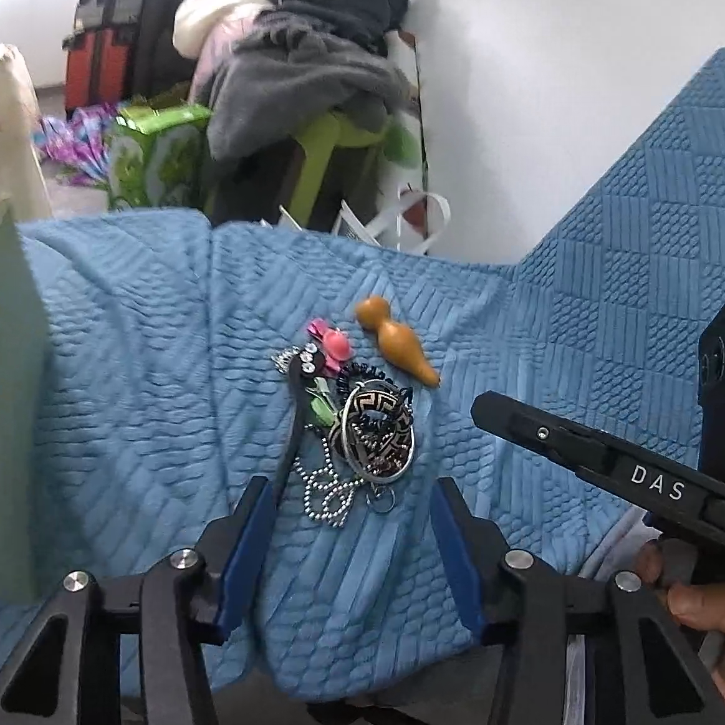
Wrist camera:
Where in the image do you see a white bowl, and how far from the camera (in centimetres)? not in the image
Would the orange gourd-shaped pendant make it through a 1 centimetre-wide passage? Return a boolean. false
Where in the image can you see a blue quilted cover? 124,352
Find the pink charm and give the pixel. 331,344
Do you have the black strap in sight? Return a boolean. true
